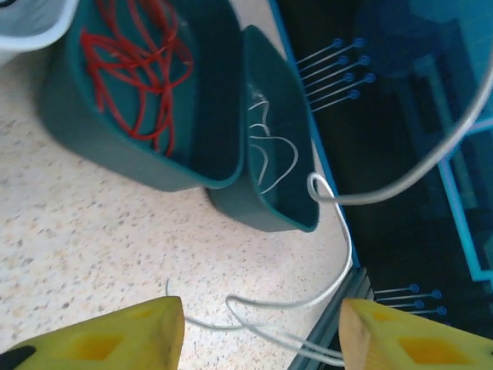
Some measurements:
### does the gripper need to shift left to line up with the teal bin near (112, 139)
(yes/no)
Yes

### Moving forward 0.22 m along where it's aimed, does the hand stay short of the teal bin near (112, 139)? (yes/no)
No

